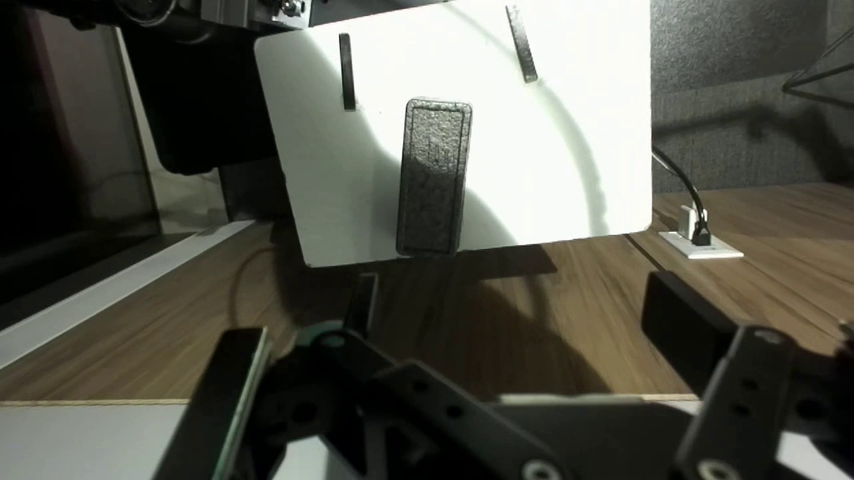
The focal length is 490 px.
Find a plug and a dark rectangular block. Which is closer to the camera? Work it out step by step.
Plug: pixel (702, 235), depth ≈ 87.2 cm
Dark rectangular block: pixel (434, 177), depth ≈ 39.0 cm
Compare the depths: 39.0 < 87.2
Closer: dark rectangular block
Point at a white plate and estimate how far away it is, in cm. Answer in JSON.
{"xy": [553, 174], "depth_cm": 39.1}
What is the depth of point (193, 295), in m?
0.849
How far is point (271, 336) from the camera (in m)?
0.660
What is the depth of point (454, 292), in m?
0.760
